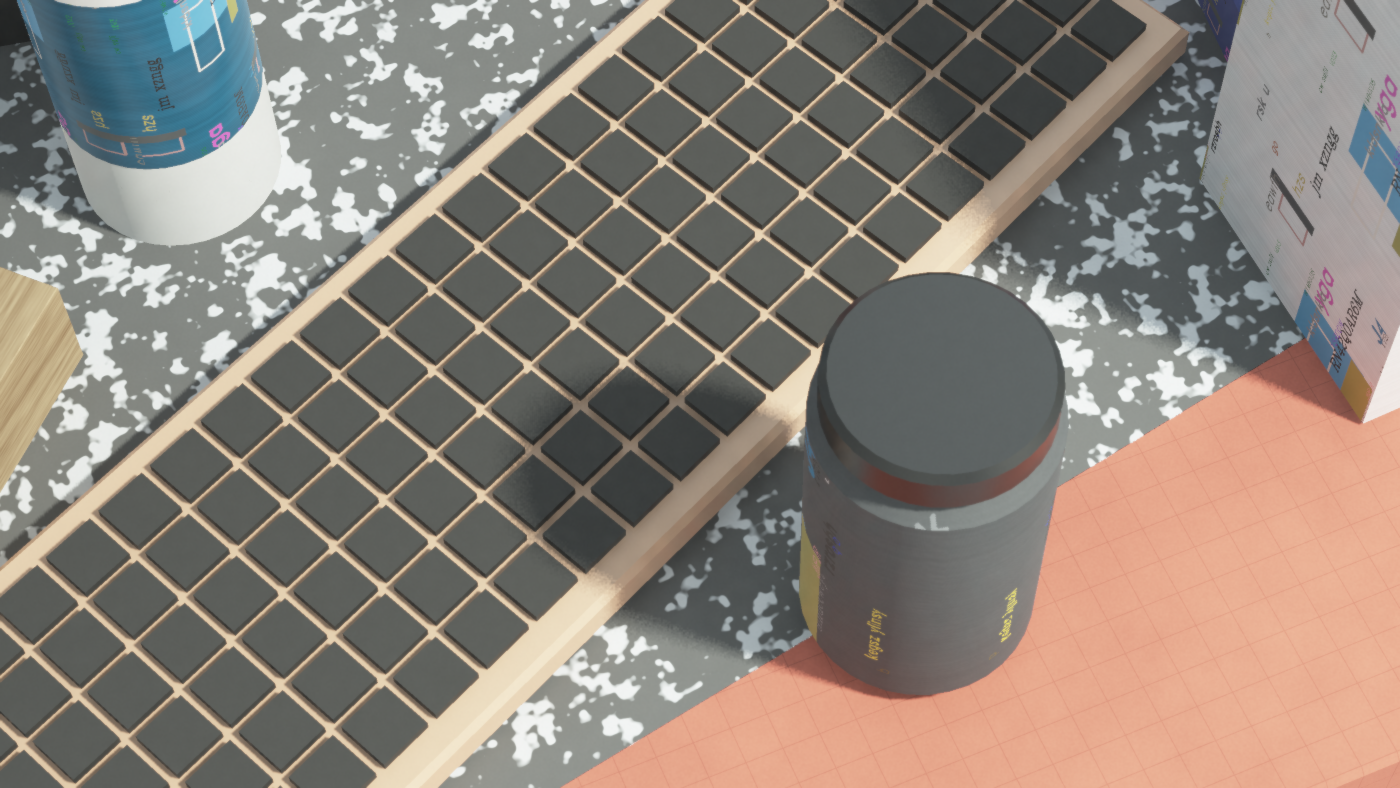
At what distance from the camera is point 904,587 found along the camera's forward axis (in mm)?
731

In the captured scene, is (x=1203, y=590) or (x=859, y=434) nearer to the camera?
(x=859, y=434)

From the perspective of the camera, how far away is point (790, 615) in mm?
804

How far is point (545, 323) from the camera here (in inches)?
32.74

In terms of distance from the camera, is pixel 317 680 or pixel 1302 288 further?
pixel 1302 288

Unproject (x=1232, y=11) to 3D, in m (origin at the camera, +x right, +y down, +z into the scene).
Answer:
(0.158, -0.114, 0.877)

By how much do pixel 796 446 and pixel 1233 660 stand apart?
135mm

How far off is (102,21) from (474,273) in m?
0.131

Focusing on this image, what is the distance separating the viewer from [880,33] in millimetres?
884

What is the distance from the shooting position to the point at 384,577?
79.3 centimetres

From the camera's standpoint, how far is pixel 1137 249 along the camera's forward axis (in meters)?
0.861

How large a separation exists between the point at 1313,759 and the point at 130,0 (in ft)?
1.212

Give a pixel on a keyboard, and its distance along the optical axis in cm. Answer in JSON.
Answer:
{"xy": [532, 388], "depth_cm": 82.1}

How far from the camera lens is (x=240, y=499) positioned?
31.69 inches

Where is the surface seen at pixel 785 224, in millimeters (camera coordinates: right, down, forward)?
(25, -49, 847)

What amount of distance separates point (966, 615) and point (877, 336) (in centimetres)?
8.4

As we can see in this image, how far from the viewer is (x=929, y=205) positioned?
851 mm

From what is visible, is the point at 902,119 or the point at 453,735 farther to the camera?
the point at 902,119
